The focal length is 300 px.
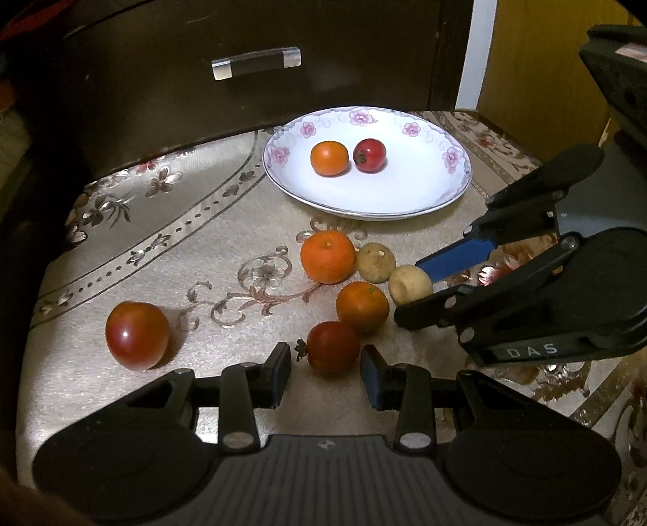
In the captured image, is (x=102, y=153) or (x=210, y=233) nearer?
(x=210, y=233)

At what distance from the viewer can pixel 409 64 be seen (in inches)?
11.36

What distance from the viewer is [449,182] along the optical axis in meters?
0.230

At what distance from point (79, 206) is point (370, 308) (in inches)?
13.17

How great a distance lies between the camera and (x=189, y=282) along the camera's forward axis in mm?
198

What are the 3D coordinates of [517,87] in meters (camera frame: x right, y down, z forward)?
(0.541, -0.543, 0.587)

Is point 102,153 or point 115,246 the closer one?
point 115,246

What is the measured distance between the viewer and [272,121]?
1.015 feet

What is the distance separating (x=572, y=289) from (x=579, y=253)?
0.017 meters

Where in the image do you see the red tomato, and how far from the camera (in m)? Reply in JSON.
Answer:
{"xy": [333, 352], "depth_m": 0.147}

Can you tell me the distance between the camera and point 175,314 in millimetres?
182

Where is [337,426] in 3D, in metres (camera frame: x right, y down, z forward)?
(0.006, 0.075, 0.143)

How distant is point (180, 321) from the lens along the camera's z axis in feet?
0.588

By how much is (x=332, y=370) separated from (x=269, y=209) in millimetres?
149

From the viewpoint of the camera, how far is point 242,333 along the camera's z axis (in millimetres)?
176

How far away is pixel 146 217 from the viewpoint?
0.791ft

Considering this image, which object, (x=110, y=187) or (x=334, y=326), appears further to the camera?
(x=110, y=187)

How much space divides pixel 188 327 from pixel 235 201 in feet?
0.402
